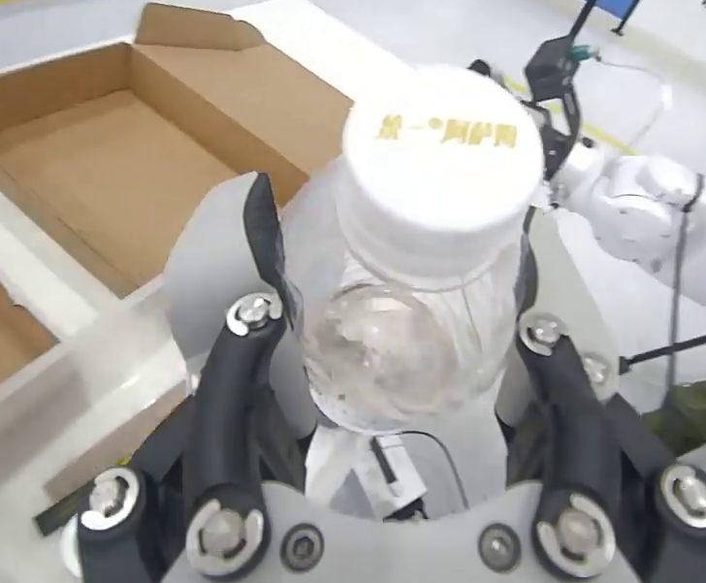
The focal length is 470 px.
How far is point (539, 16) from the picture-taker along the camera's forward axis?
360.9 cm

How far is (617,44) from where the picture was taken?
12.199 ft

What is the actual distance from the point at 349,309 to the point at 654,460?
0.211 feet

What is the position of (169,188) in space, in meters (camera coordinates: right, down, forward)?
(-0.207, -0.117, 0.542)

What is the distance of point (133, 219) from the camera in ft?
1.67

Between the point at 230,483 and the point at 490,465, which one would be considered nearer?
the point at 230,483

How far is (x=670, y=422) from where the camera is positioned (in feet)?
3.74

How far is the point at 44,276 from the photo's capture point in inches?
17.81

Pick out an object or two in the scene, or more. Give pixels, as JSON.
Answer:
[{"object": "clear bottle", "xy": [401, 337]}]

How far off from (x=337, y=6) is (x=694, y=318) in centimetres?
262.8

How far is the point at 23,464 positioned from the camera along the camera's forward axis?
0.37 m

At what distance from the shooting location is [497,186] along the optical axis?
0.08m

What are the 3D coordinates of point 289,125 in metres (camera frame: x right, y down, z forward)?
(-0.083, -0.212, 0.587)

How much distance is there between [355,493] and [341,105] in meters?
0.55

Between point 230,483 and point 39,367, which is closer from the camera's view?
point 230,483

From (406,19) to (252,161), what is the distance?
2.89m

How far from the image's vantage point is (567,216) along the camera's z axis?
1971 mm

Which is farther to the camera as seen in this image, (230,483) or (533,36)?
(533,36)
